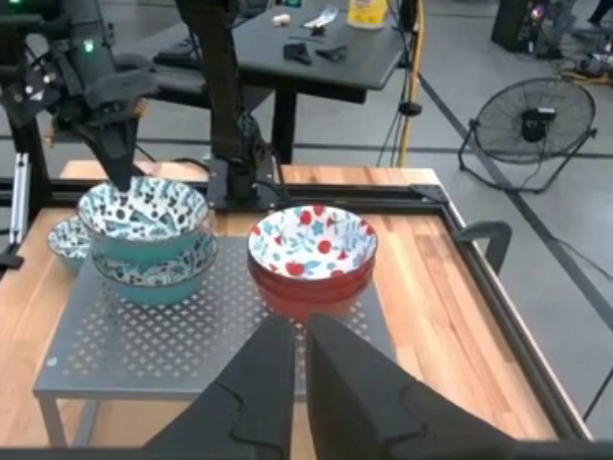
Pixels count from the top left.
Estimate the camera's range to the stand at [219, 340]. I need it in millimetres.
Approx. 494 mm.
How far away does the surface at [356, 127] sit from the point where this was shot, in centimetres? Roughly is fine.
Approx. 333 cm.
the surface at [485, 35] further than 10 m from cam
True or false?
False.
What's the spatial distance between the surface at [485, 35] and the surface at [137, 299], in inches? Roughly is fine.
Approx. 222 in.
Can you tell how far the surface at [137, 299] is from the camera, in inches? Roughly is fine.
Approx. 19 in.
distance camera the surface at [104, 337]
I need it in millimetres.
Approx. 478 mm.
